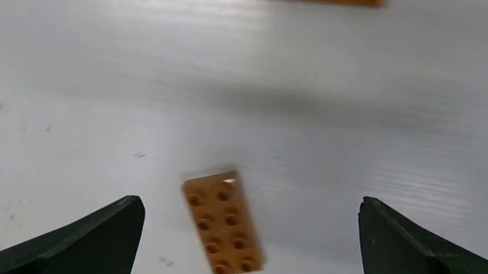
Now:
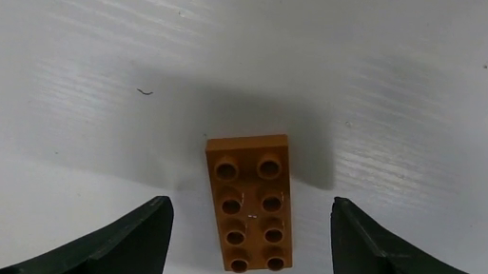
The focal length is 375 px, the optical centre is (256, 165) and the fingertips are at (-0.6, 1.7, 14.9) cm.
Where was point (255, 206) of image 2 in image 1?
[222, 223]
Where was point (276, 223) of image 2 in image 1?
[238, 234]
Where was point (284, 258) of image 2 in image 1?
[252, 262]
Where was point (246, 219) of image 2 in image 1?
[219, 234]
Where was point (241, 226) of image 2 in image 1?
[214, 240]
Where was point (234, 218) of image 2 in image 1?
[209, 234]
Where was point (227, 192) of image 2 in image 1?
[199, 215]
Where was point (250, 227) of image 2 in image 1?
[223, 240]
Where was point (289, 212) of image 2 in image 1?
[248, 226]
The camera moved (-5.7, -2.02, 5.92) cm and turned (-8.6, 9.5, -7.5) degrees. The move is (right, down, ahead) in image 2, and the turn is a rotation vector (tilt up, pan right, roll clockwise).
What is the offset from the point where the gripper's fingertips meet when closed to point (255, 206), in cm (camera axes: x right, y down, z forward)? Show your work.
Same point in image 1: (222, 223)
Lens distortion: small
Without the rotation = (222, 223) rotated by (8.6, -9.5, 7.5) degrees = (155, 158)
Shift in x = 155 − 255 = -100 px
Pixels from centre = 155 − 256 = -101 px
Depth = (focal length × move right − pixels from centre × move ahead) ÷ shift = (375 × (-5.7) − (-101) × 5.92) ÷ (-100) = (-2137.5 − (-597.92)) ÷ (-100) = -1539.58 ÷ (-100) = 15.4 cm
Right of the camera = (x − centre x) × depth ÷ focal length = (255 − 256) × 15.4 ÷ 375 = 0.0 cm
Down from the camera = (y − centre y) × depth ÷ focal length = (206 − 165) × 15.4 ÷ 375 = 1.7 cm
Offset = (right, down, depth) − fingertips = (0.0, 1.7, 15.4) − (-0.6, 1.7, 14.9) = (0.6, 0.0, 0.5) cm
Between the fingers? yes
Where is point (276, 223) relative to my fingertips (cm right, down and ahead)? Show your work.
Same point in image 1: (238, 234)
Lens distortion: small
Without the rotation = (238, 234) rotated by (8.6, -9.5, 7.5) degrees = (170, 171)
Shift in x = 170 − 276 = -106 px
Pixels from centre = 170 − 256 = -86 px
Depth = (focal length × move right − pixels from centre × move ahead) ÷ shift = (375 × (-5.7) − (-86) × 5.92) ÷ (-106) = (-2137.5 − (-509.12)) ÷ (-106) = -1628.38 ÷ (-106) = 15.4 cm
Right of the camera = (x − centre x) × depth ÷ focal length = (276 − 256) × 15.4 ÷ 375 = 0.8 cm
Down from the camera = (y − centre y) × depth ÷ focal length = (223 − 165) × 15.4 ÷ 375 = 2.4 cm
Offset = (right, down, depth) − fingertips = (0.8, 2.4, 15.4) − (-0.6, 1.7, 14.9) = (1.4, 0.7, 0.5) cm
Between the fingers? yes
